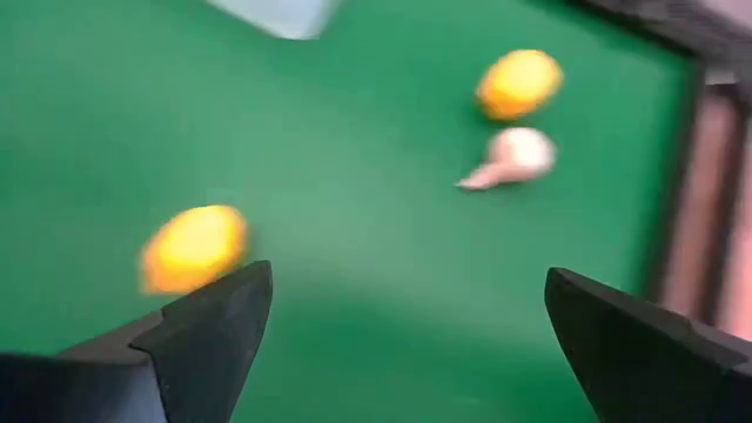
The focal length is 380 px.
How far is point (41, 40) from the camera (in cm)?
31.2
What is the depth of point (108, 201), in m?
0.295
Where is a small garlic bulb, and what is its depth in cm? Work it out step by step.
Pixel: (521, 148)
Edge pixels: (499, 134), (509, 181)
Apparent span = sqrt((509 - 499)^2 + (181 - 134)^2) = 48 px
Actual span ≈ 4.1 cm
Depth = focal length * actual span / apparent span = 380 * 4.1 / 48 = 32.5 cm
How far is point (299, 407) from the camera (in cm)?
28.6
